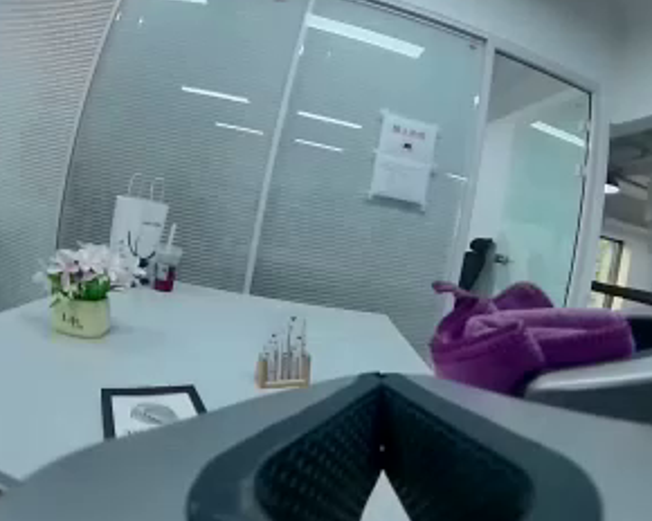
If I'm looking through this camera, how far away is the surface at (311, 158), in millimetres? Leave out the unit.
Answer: 1698
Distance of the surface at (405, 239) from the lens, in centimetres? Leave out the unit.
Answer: 177.6
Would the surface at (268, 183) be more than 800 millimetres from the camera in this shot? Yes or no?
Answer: yes
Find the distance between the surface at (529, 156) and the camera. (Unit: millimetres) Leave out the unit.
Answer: 1872
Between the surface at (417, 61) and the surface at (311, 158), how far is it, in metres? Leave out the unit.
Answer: 0.841
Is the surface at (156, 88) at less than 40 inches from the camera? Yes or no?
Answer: no
